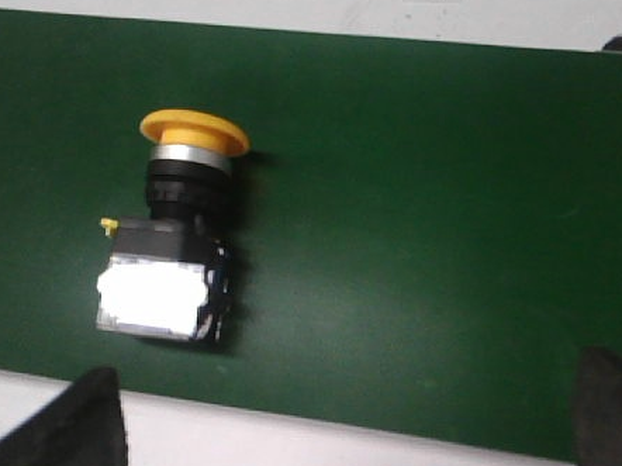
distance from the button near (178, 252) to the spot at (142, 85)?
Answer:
~8.6 cm
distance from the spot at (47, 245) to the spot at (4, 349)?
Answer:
~4.1 cm
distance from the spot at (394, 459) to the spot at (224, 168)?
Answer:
~14.4 cm
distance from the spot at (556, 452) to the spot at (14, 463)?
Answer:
~18.8 cm
